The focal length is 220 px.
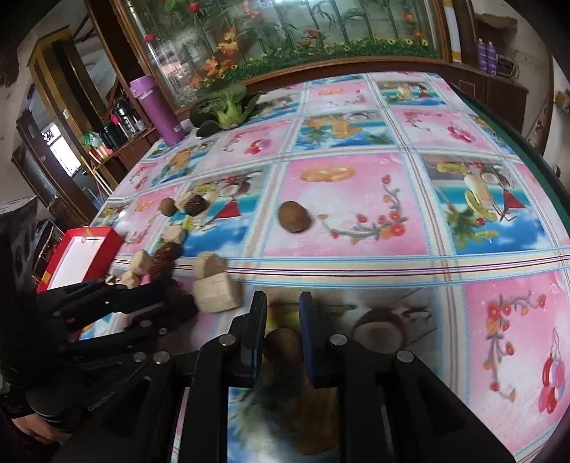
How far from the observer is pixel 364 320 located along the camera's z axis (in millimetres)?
115

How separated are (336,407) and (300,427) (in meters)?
0.022

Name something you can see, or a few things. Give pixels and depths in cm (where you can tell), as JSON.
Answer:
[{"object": "brown round fruit", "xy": [283, 344], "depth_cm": 10.2}, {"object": "glass panel", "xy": [285, 29]}]

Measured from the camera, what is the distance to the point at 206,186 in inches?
10.33

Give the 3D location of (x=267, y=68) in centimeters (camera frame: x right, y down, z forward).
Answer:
(-8.8, -98.9, 96.9)

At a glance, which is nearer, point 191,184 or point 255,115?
point 191,184

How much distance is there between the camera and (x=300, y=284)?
0.143m

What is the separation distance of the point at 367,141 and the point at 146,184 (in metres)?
0.401

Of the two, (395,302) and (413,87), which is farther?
(413,87)

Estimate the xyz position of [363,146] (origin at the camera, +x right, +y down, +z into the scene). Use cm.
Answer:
(9.1, -10.7, 22.1)

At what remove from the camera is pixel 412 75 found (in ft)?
1.051

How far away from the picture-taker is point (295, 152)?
0.248m

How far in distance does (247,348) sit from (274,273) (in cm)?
8.3

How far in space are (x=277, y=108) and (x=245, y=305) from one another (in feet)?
1.324

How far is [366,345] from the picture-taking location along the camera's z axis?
4.16 inches

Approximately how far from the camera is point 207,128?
1.286 ft

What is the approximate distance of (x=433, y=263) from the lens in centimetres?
12.0
